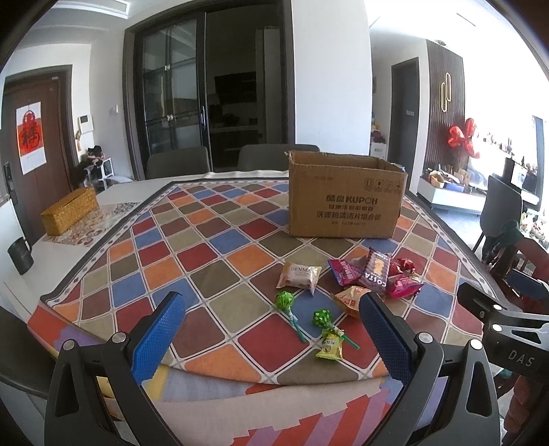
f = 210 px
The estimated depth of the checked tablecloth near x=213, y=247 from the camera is 15.9 inches.
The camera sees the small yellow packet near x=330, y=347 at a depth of 8.1 inches.
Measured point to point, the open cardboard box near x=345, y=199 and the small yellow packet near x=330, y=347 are 10.2 inches apart.
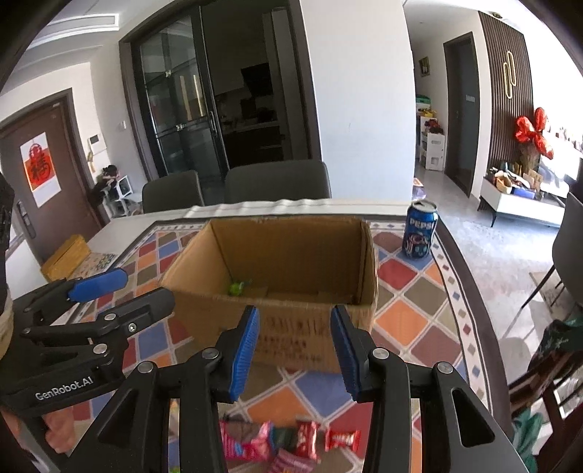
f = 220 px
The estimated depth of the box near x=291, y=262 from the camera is 13.2 inches.
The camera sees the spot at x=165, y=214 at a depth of 31.0 inches.
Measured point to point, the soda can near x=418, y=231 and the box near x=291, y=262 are 9.4 inches apart.
